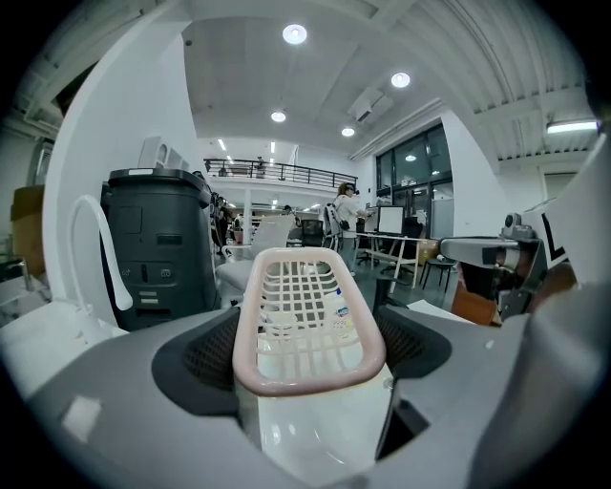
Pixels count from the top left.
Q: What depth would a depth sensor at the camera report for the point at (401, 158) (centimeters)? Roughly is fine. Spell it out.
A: four hundred forty-six centimetres
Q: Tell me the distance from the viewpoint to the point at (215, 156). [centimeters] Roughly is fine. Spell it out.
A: four hundred eighty-four centimetres
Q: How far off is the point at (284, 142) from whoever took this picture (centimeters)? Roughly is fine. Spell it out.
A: five hundred thirty-four centimetres
